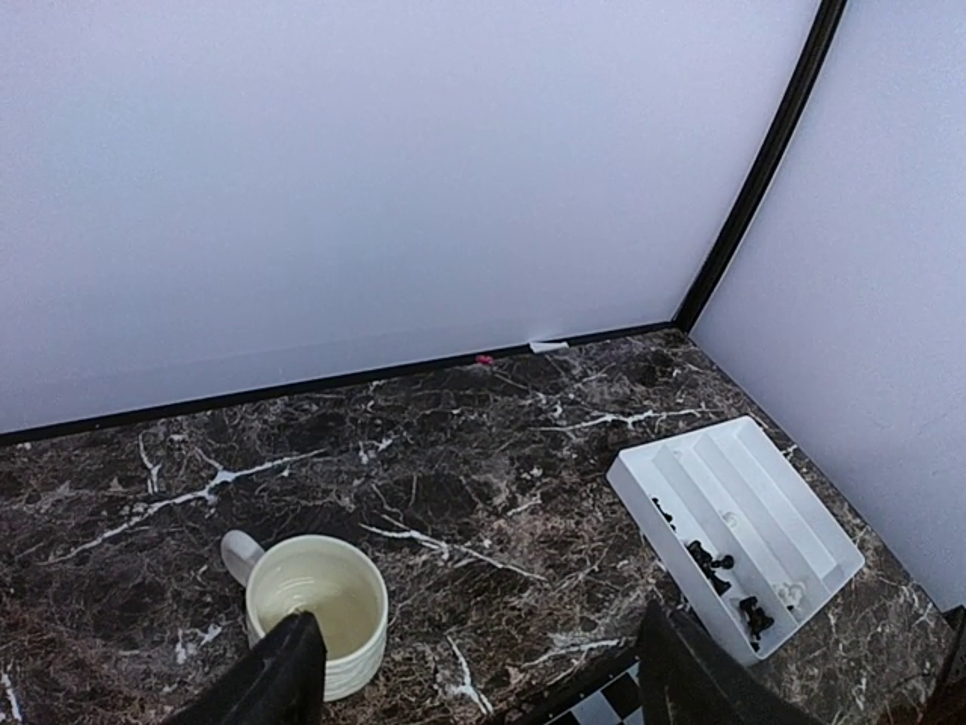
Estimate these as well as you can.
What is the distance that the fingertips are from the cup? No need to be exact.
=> Straight-line range from the fingertips to the cup: 28 cm.
